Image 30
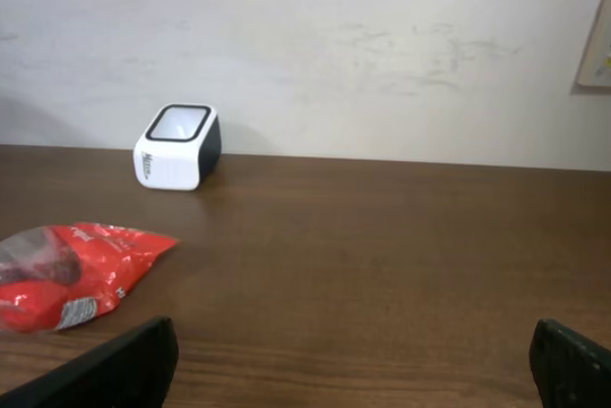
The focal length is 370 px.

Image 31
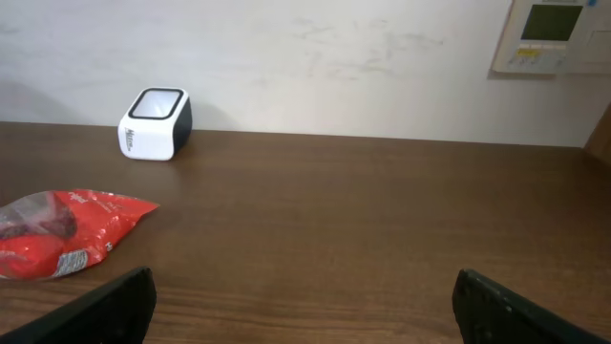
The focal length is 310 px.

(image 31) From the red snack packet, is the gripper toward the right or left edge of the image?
Right

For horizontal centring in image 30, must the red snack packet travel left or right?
Right

